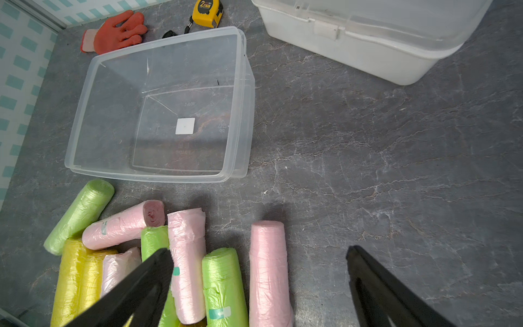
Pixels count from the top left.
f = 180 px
If the pink roll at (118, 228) were dragged vertically to the bottom of the photo, would the bottom-right quarter contain it?
A: no
B: yes
Answer: A
Viewed in portrait after a clockwise quarter-turn, does the pink roll lie toward the top or bottom?
A: bottom
B: top
Answer: B
